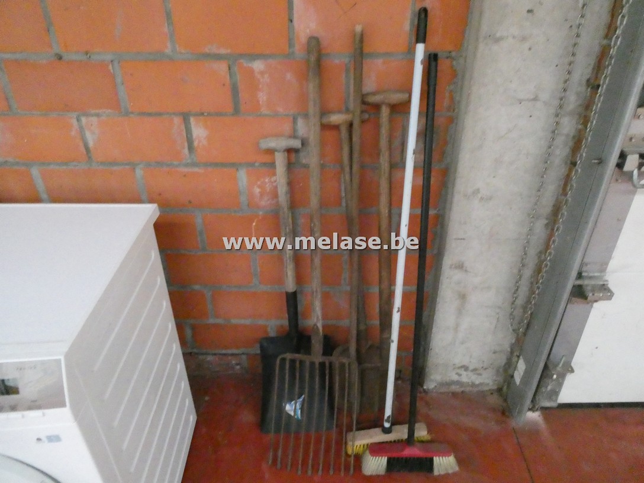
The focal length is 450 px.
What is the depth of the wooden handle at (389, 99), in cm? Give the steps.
Edge pixels: (362, 98), (409, 98)
Real size ≈ 12.7 cm
Size in pixels = 409 - 362 = 47 px
Distance = focal length * real size / size in pixels = 450 * 12.7 / 47 = 121.6 cm
